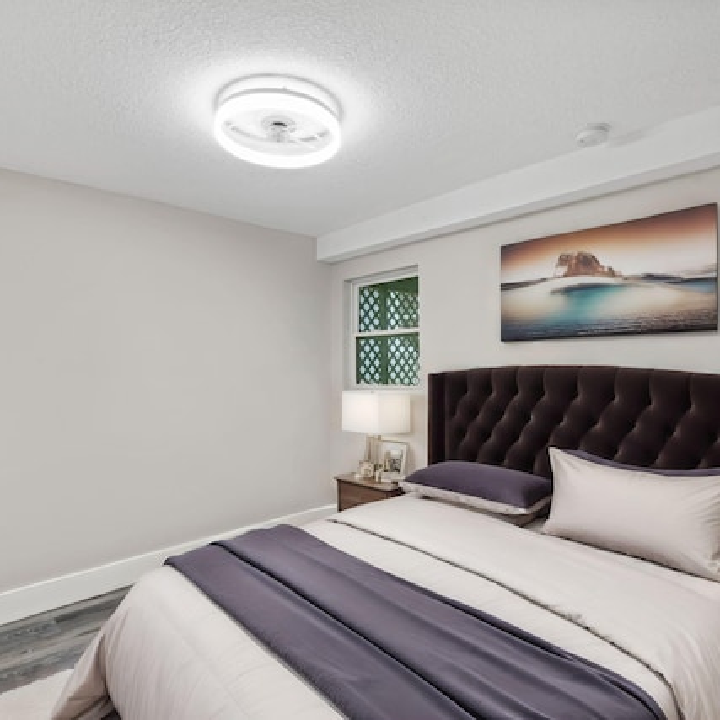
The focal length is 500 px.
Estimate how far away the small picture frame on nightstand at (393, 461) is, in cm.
363.3
